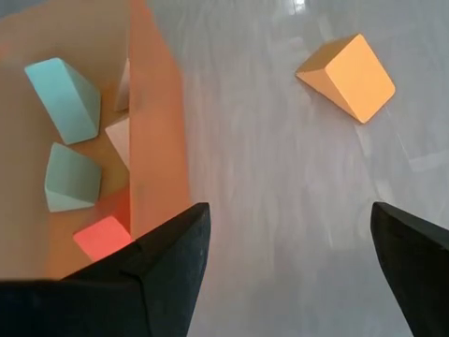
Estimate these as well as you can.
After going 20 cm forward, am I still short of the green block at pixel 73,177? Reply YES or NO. NO.
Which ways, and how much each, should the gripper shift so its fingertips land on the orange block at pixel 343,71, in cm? I'd say 3.7 cm right, 4.7 cm up and 8.0 cm forward.
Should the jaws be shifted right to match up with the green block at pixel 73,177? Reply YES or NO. NO.
